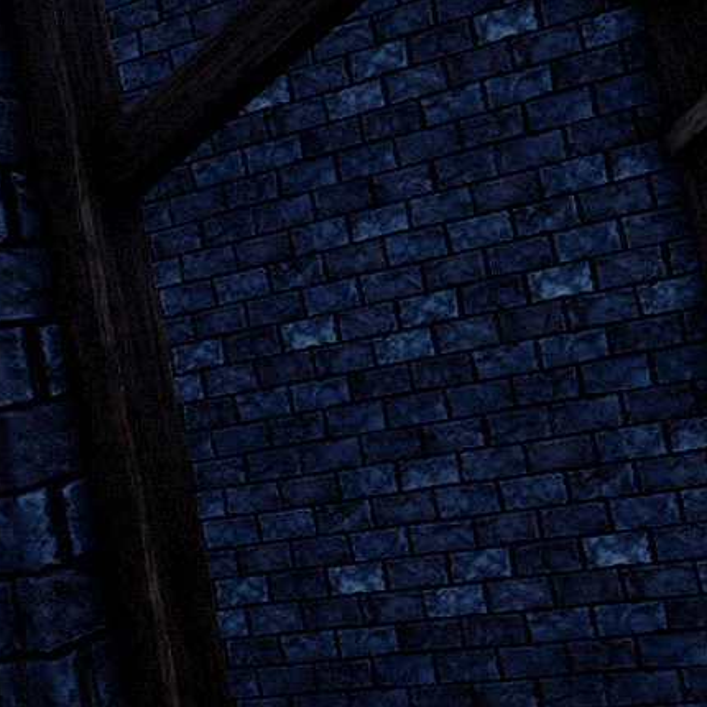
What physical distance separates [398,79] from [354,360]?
168 centimetres

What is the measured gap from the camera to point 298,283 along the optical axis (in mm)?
3234

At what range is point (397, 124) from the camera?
2.99m

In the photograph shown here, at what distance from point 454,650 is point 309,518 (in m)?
1.12

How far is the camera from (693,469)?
273 cm

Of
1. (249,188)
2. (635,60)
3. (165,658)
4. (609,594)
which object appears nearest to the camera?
(165,658)

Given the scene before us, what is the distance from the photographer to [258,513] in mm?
3418

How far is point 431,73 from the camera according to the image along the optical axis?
2917mm

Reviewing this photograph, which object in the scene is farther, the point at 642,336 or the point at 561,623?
the point at 561,623

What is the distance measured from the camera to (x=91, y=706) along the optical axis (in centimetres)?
132

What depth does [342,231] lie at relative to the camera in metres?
3.13

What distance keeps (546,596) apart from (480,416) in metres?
1.06

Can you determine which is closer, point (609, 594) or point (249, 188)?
point (609, 594)

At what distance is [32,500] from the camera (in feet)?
4.21

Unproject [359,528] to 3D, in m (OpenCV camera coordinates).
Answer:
(0.05, 1.04, 3.25)

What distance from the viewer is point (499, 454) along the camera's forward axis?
9.82 ft

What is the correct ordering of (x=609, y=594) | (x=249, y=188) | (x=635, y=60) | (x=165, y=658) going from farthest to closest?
1. (x=249, y=188)
2. (x=609, y=594)
3. (x=635, y=60)
4. (x=165, y=658)

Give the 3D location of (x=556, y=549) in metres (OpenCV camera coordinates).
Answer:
(1.15, 1.09, 2.95)

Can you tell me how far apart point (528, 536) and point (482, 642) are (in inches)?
26.6

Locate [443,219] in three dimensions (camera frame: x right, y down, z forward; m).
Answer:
(0.53, -0.78, 2.97)

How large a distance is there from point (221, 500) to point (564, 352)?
229 cm

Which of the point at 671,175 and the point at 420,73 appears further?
the point at 420,73

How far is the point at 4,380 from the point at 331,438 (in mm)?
2138
